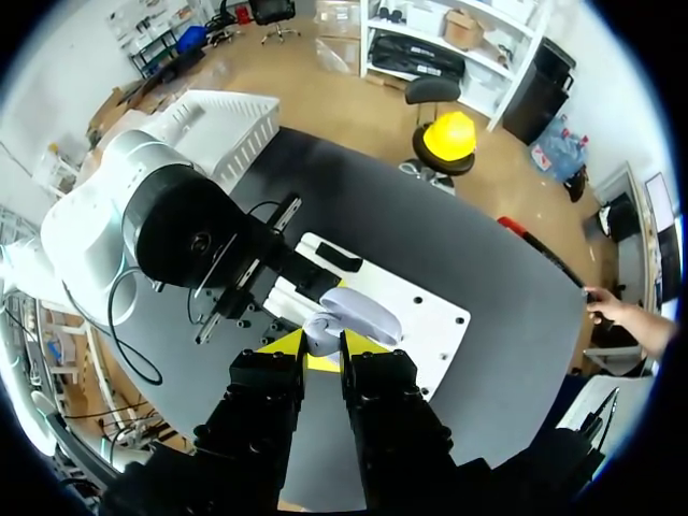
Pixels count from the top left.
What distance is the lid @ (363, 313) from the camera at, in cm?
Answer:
Its depth is about 12.2 centimeters.
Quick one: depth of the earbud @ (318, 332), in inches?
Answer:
Roughly 4.3 inches from the viewpoint.
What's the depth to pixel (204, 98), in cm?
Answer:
That's 42.0 centimeters.
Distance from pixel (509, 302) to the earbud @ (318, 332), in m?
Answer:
Straight line: 0.381 meters.
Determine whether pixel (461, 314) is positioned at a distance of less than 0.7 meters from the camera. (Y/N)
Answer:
Y.
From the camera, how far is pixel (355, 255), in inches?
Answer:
Looks like 13.5 inches.
